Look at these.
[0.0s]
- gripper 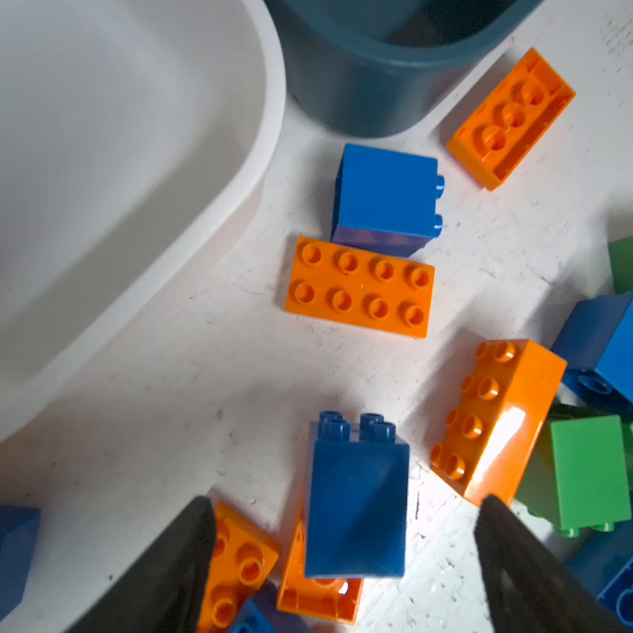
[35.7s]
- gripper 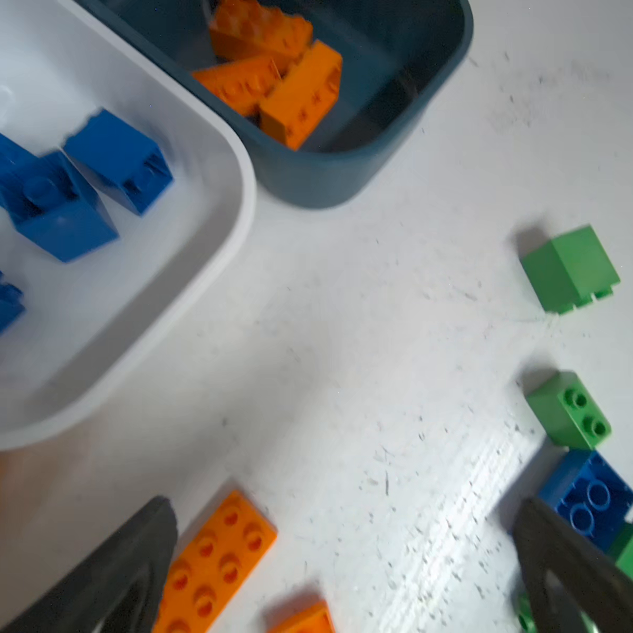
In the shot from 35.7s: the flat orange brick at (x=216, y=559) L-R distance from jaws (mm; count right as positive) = -60
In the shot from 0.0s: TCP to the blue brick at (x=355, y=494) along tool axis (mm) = 15
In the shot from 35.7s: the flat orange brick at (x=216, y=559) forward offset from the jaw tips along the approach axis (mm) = 42
